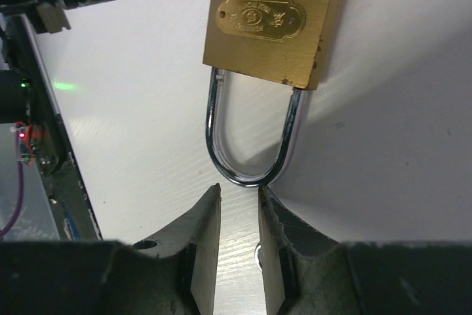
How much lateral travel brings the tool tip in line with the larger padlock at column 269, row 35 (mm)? Around 13 mm to the right.
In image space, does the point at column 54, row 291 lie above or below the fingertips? The point at column 54, row 291 appears below the fingertips in the image.
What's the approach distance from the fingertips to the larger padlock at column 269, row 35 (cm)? Approximately 3.5 cm.
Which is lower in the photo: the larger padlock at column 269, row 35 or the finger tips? The finger tips are lower in the photo.
